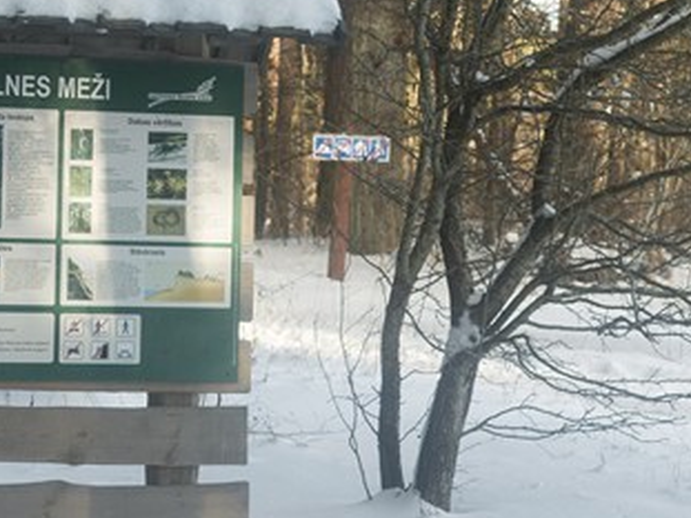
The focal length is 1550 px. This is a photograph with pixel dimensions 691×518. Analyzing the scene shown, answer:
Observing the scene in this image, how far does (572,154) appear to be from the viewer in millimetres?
7383

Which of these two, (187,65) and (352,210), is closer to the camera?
(187,65)

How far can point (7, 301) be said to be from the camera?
5351 mm

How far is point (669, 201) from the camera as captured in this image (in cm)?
713

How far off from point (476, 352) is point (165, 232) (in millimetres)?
2139

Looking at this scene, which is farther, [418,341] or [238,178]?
[418,341]

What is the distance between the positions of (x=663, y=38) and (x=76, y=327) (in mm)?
2861

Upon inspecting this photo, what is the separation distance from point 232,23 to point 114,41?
521 millimetres

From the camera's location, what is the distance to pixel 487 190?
24.4 ft

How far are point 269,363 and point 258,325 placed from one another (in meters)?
2.03

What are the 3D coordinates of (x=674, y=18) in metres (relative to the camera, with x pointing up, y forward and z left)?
(1.03, 6.75, -1.40)

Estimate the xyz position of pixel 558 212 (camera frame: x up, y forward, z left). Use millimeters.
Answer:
(207, 6939, -941)

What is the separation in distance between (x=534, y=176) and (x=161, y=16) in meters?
2.47

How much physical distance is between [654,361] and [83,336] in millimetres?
10453

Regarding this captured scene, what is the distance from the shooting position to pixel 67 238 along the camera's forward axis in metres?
5.41

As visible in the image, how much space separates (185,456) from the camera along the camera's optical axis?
5.65 m

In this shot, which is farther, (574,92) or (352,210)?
(352,210)

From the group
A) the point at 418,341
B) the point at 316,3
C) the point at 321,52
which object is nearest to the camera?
the point at 316,3

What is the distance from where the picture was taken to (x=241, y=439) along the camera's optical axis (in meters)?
5.68

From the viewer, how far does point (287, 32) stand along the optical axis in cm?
523

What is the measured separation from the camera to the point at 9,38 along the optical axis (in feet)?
17.7

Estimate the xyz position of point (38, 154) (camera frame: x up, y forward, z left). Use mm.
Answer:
(366, 5372, 1074)

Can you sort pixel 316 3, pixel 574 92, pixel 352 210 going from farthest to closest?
pixel 352 210
pixel 574 92
pixel 316 3
